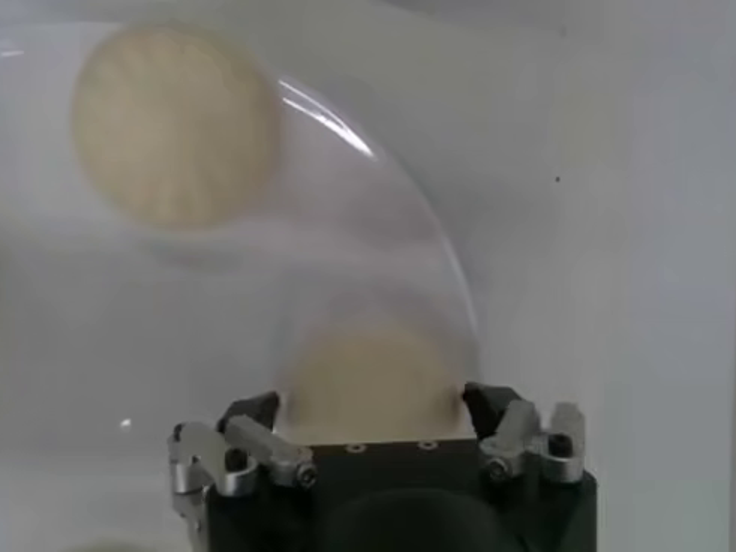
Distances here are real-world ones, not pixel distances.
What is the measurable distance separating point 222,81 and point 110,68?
45 millimetres

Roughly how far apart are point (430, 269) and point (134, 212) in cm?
14.1

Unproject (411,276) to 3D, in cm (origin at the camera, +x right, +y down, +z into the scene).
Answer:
(2.2, 0.1, 25.1)

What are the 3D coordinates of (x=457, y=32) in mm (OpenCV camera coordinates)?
(51, -138, 283)

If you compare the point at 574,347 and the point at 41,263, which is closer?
the point at 41,263

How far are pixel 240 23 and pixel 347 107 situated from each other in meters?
0.07

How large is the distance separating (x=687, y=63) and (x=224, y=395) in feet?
1.20

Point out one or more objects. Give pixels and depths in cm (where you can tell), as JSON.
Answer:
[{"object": "back baozi", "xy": [368, 378]}, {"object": "plate", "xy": [441, 240], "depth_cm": 25.2}]

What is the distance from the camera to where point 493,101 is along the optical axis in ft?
0.95

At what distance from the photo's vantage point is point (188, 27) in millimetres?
224

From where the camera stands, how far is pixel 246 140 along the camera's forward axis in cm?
21.5

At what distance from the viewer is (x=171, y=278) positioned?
21.8 cm

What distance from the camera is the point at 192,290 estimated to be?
22.1cm

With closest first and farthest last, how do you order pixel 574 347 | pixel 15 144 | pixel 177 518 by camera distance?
pixel 15 144
pixel 177 518
pixel 574 347

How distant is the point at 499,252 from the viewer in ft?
0.93

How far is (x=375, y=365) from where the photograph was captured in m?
0.26

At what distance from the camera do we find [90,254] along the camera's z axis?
0.677 ft

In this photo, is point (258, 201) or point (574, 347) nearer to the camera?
point (258, 201)
